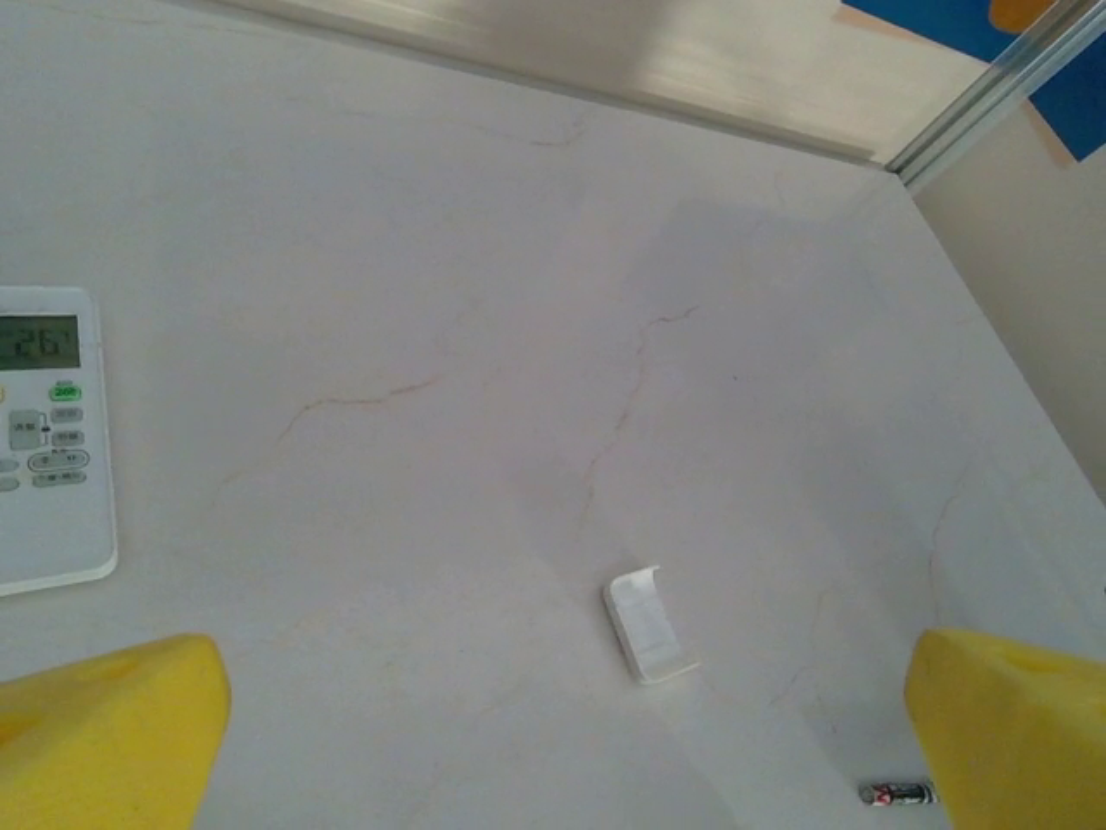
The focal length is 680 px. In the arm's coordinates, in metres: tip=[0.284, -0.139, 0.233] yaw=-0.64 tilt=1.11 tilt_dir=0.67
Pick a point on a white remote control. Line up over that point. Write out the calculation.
White remote control: at (56, 466)
Where the gripper would land: (311, 799)
Gap right in the picture ~ -0.120 m
Gap up in the picture ~ 0.111 m
Picture right, in the arm's axes = (cos(yaw), sin(yaw)) = (cos(-0.64), sin(-0.64)) = (0.802, -0.597)
Picture up, in the arm's axes = (-sin(yaw), cos(yaw)) = (0.597, 0.802)
Move = gap right * picture right + gap up * picture up = -0.120 * (0.802, -0.597) + 0.111 * (0.597, 0.802) = (-0.030, 0.161) m
Goal = tip + move = (0.284, -0.139) + (-0.030, 0.161) = (0.254, 0.022) m
Length of the move = sqrt((-0.030)**2 + 0.161**2) = 0.164 m
Lined up to begin with (within 0.02 m)? 0.164 >= 0.02, so no
